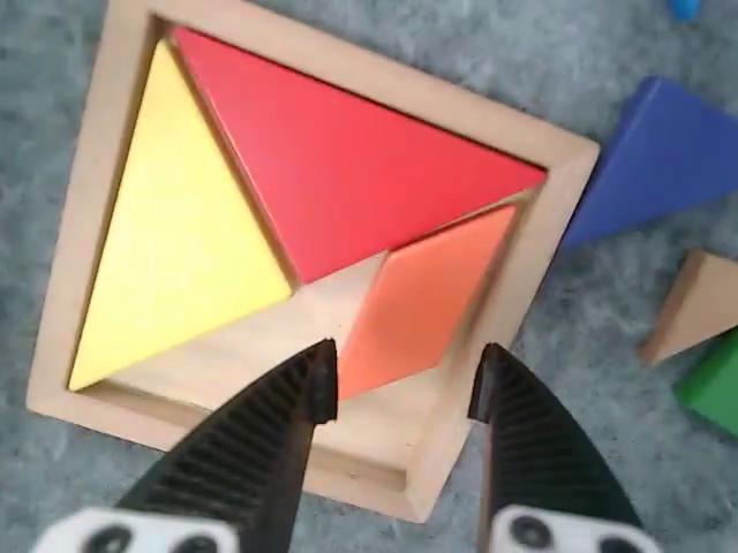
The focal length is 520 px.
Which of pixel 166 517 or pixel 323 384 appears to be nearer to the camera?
pixel 166 517

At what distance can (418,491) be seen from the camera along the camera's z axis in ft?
0.513

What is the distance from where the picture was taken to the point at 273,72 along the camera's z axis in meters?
0.124

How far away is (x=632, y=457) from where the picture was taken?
16.4 cm

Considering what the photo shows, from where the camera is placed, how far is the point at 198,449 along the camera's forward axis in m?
0.089

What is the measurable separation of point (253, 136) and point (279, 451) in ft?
0.247

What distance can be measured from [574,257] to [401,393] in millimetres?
62

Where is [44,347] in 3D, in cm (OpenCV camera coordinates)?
(-8.7, 2.1, 14.3)

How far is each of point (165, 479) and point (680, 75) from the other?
5.82 inches

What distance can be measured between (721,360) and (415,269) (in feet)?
0.300

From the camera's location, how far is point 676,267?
147 mm

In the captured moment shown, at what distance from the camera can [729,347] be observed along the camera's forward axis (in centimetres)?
14.7

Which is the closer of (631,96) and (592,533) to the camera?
(592,533)

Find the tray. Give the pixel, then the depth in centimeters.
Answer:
[381, 96], 12.5 centimeters

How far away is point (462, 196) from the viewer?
13.1 cm

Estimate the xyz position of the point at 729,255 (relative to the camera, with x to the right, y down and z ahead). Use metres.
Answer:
(0.103, -0.004, 0.147)

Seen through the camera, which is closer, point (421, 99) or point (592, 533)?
point (592, 533)

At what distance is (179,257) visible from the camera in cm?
13.7
